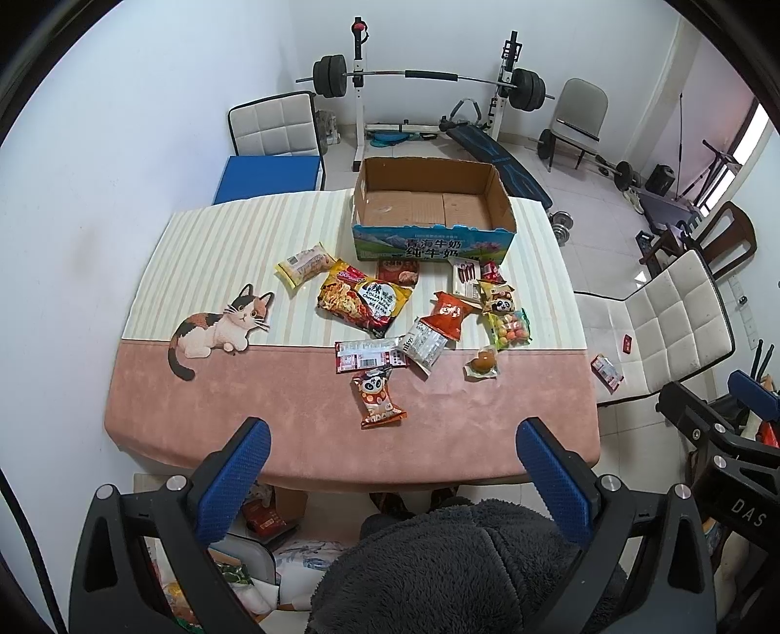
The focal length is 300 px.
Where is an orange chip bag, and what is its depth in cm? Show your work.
Pixel: (449, 314)
Opposite edges: (439, 331), (458, 297)
Size in pixels = sqrt((458 - 439)^2 + (331 - 297)^2) = 39 px
Actual size: about 7.6 cm
Depth = focal length * actual size / size in pixels = 300 * 7.6 / 39 = 58.5 cm
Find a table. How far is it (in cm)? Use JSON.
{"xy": [292, 429], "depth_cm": 50.5}
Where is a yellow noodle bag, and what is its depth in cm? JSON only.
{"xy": [363, 298], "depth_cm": 57.8}
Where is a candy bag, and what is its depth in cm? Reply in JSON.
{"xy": [509, 329], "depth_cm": 56.2}
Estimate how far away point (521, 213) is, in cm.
72.8
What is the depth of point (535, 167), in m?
1.970
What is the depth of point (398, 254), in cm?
62.8
